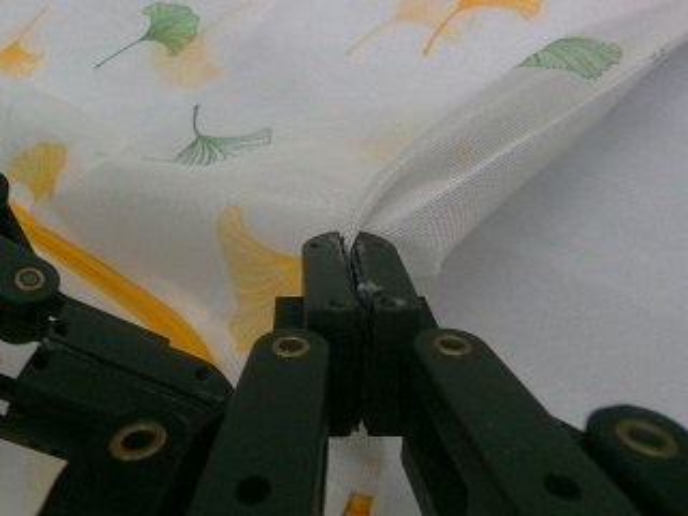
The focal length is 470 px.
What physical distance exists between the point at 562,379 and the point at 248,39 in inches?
8.03

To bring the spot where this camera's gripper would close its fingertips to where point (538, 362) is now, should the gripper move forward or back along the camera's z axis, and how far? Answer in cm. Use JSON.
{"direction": "forward", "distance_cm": 3.2}

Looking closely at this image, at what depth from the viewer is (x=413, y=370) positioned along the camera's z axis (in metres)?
0.073

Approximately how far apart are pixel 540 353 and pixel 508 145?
0.209ft

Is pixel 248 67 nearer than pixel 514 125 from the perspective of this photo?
No

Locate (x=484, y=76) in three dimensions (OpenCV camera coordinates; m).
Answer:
(0.057, -0.074, 0.192)

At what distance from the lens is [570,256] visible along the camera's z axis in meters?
0.156

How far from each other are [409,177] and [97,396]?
0.085 metres

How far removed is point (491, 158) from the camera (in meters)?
0.126

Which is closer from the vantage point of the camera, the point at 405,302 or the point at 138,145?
the point at 405,302

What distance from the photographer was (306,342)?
7.2 centimetres

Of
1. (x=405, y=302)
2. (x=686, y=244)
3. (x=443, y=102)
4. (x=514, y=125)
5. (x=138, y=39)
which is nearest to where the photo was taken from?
(x=405, y=302)

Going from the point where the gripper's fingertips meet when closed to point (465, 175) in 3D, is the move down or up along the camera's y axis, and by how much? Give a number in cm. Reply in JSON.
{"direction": "up", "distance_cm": 2.8}

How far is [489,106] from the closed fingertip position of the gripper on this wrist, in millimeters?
58

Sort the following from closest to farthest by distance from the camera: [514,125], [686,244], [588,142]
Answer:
1. [514,125]
2. [686,244]
3. [588,142]

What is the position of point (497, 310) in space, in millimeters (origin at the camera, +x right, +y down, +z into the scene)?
(49, 17, 153)

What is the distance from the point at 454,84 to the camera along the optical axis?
19.3 cm

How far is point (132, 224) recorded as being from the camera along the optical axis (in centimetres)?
18.4

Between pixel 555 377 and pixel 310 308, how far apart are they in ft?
0.318

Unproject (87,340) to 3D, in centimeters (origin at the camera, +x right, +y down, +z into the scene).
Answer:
(-4.4, 1.4, 7.8)

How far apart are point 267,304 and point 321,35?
0.137 metres

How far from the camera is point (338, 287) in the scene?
0.279ft

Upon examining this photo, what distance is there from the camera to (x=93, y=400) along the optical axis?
81mm

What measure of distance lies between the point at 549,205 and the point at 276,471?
0.475ft

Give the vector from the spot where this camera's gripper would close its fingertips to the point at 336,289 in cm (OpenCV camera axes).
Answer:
(-0.4, -0.1, -2.8)

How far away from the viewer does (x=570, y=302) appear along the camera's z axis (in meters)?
0.150

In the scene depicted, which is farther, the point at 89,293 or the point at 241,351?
the point at 89,293
